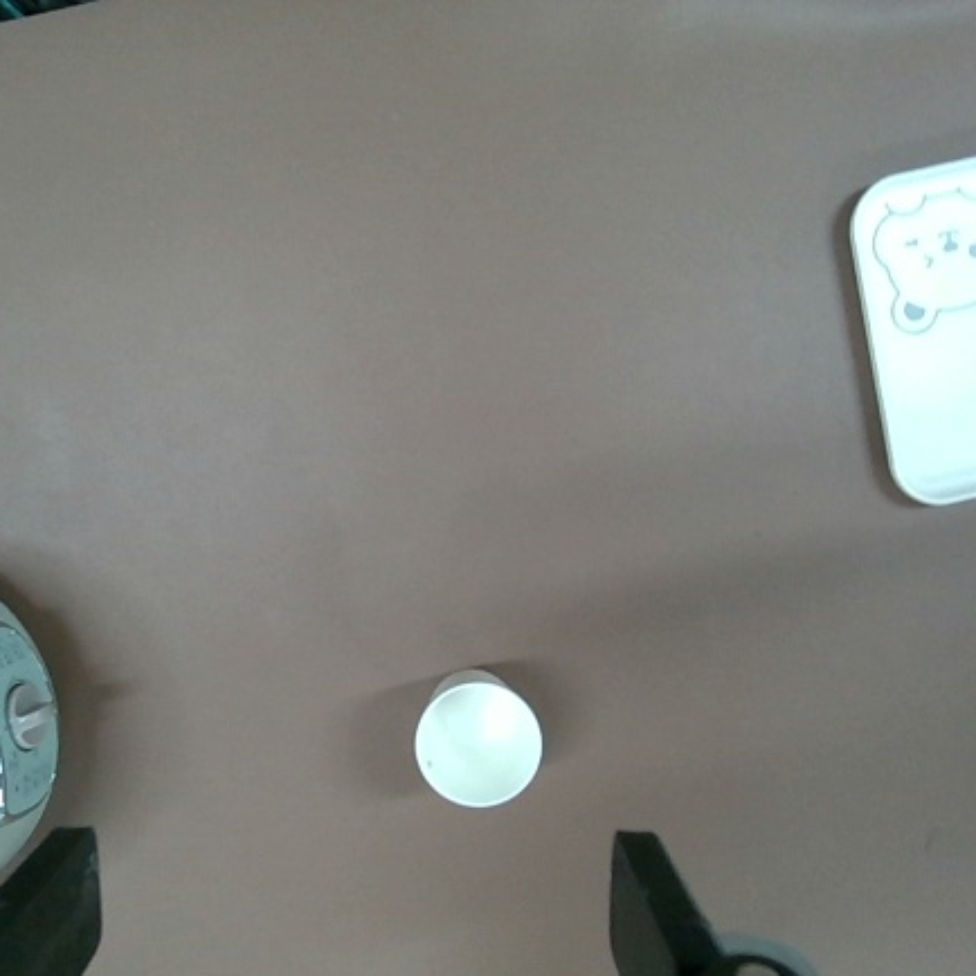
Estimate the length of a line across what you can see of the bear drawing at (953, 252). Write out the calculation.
Real span ≈ 7.8 cm
Edges: (940, 193), (966, 307)
Span in pixels = sqrt((966 - 940)^2 + (307 - 193)^2) = 117 px
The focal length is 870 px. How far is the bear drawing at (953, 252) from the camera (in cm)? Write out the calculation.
Depth = focal length * real span / span in pixels = 870 * 7.8 / 117 = 58.0 cm
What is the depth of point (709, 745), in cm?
61.4
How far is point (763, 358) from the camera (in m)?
0.59
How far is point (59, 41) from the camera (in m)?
0.57
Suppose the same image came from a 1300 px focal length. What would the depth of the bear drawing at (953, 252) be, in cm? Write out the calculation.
Depth = focal length * real span / span in pixels = 1300 * 7.8 / 117 = 86.7 cm
